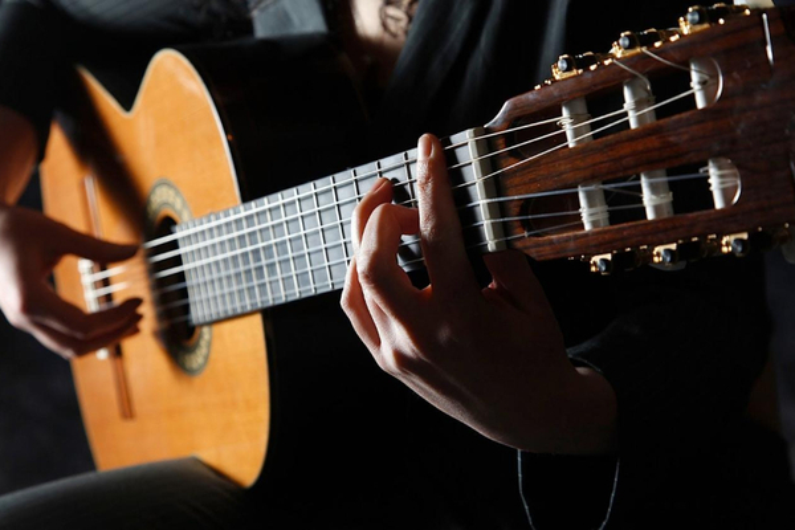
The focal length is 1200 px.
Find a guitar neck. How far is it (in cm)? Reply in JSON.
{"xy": [316, 232], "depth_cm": 63.7}
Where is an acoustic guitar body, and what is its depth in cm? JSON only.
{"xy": [172, 186], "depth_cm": 78.7}
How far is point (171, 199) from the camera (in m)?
0.79
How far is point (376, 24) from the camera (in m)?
0.77
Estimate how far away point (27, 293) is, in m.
0.81
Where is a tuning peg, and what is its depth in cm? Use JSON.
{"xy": [643, 40], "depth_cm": 51.2}
